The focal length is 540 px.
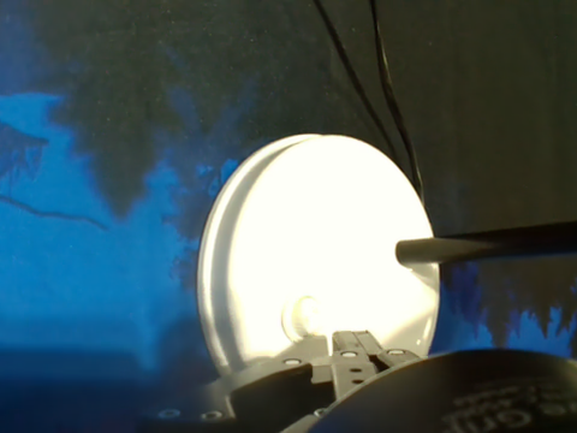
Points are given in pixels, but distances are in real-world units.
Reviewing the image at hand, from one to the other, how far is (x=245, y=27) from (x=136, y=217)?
0.357 feet

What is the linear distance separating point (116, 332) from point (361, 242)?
0.12 metres

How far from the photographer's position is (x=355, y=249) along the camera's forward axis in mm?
260

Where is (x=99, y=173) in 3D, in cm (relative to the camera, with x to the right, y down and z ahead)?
(-7.4, -1.7, 20.8)

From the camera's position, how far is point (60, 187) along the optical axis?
198 millimetres

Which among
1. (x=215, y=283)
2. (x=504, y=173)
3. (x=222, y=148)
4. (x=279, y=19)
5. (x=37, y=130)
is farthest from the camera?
(x=504, y=173)

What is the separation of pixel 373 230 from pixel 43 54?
16.4cm

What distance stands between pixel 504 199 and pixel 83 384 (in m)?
0.32

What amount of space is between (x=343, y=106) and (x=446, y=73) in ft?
0.34

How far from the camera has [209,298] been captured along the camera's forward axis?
0.744 ft

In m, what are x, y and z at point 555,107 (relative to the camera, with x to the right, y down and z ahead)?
(0.221, -0.090, 0.464)

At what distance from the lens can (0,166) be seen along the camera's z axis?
0.19 meters

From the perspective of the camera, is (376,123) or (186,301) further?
(376,123)

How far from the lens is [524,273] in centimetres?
41.2

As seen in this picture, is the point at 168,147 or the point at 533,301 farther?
the point at 533,301

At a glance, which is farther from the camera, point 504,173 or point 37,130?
point 504,173

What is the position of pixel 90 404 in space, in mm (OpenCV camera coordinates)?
(-74, 70, 200)

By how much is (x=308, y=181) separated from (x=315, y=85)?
65 mm

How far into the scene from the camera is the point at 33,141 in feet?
0.63

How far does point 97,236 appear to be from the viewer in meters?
0.21

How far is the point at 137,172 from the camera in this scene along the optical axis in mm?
219

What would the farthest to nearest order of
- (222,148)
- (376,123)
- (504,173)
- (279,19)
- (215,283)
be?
1. (504,173)
2. (376,123)
3. (279,19)
4. (222,148)
5. (215,283)

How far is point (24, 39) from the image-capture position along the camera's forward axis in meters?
0.19
